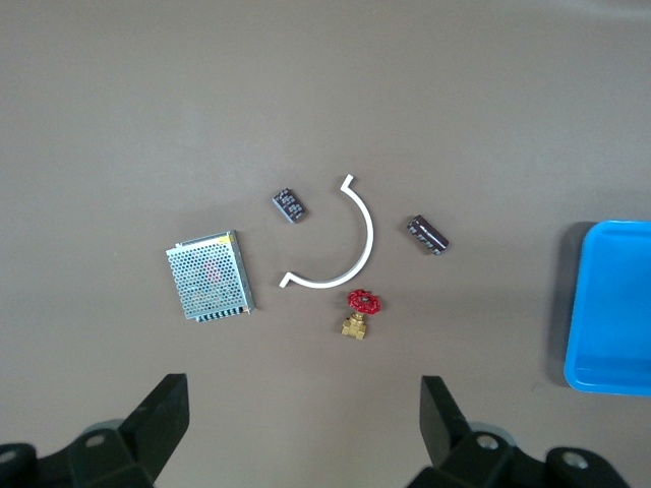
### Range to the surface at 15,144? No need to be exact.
61 centimeters

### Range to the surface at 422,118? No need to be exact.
58 centimeters

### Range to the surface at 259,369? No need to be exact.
65 centimeters

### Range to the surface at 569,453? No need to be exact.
10 centimeters

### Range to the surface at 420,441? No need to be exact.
65 centimeters

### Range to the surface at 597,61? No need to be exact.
56 centimeters

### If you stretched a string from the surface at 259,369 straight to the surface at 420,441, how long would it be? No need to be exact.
29 centimeters

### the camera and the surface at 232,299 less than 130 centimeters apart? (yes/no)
yes

